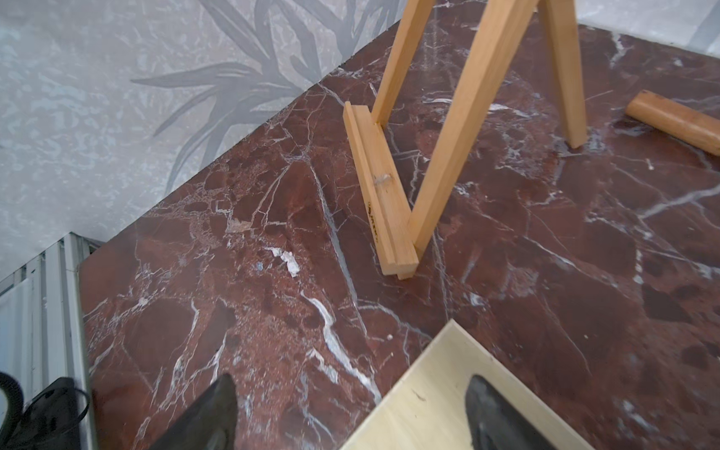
How far away from the viewer does point column 298, row 447 sit (m)? Answer in JSON. -> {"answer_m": 0.22}
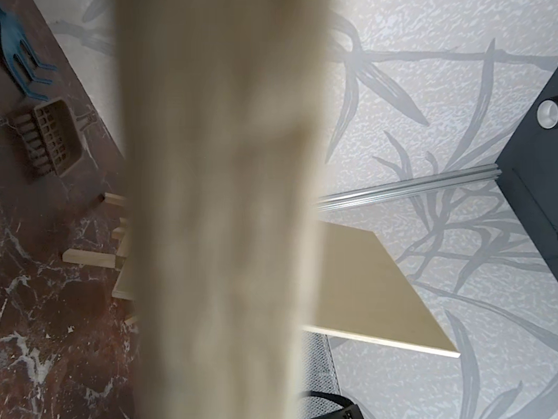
How far away from the viewer does point column 38, row 332 sit (m)? Answer in JSON. -> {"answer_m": 0.36}
